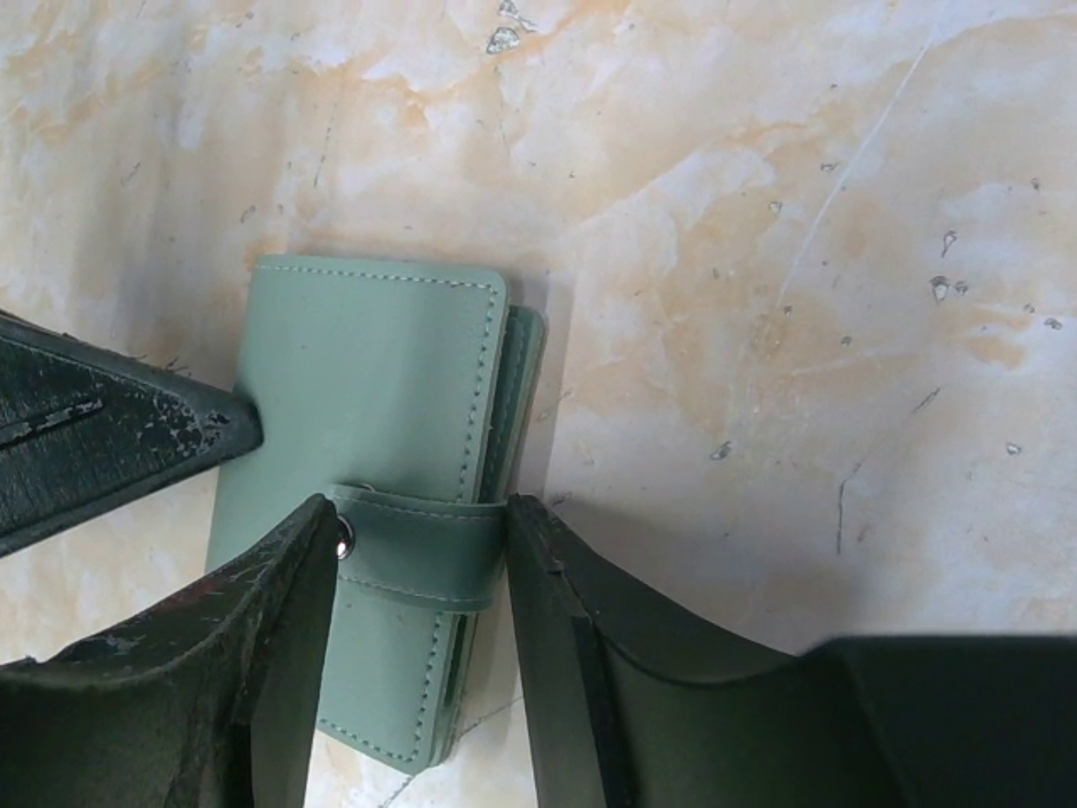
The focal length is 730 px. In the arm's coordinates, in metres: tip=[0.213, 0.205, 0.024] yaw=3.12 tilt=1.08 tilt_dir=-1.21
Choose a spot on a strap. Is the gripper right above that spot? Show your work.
Strap: at (426, 556)
Where the gripper would land: (425, 509)
Gap right in the image ≈ 0.000 m
Gap up in the image ≈ -0.009 m
Image right, in the arm's axes = (cos(yaw), sin(yaw)) = (cos(3.12), sin(3.12)) = (-1.000, 0.022)
Image up, in the arm's axes = (-sin(yaw), cos(yaw)) = (-0.022, -1.000)
Move = gap right · image right + gap up · image up = 0.000 · (-1.000, 0.022) + (-0.009) · (-0.022, -1.000) = (0.000, 0.009) m
Goal = tip + move = (0.213, 0.205) + (0.000, 0.009) = (0.213, 0.214) m
Length of the move = √(0.000² + 0.009²) = 0.009 m
Lined up (within 0.02 m)? 0.009 < 0.02, so yes
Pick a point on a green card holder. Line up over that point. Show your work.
Green card holder: at (387, 371)
Where the gripper would land: (425, 509)
Gap right in the image ≈ -0.010 m
Gap up in the image ≈ 0.030 m
Image right, in the arm's axes = (cos(yaw), sin(yaw)) = (cos(3.12), sin(3.12)) = (-1.000, 0.022)
Image up, in the arm's axes = (-sin(yaw), cos(yaw)) = (-0.022, -1.000)
Move = gap right · image right + gap up · image up = -0.010 · (-1.000, 0.022) + 0.030 · (-0.022, -1.000) = (0.009, -0.030) m
Goal = tip + move = (0.213, 0.205) + (0.009, -0.030) = (0.222, 0.175) m
Length of the move = √(0.009² + (-0.030)²) = 0.031 m
Lined up before the move (within 0.02 m)? 0.031 ≥ 0.02, so no
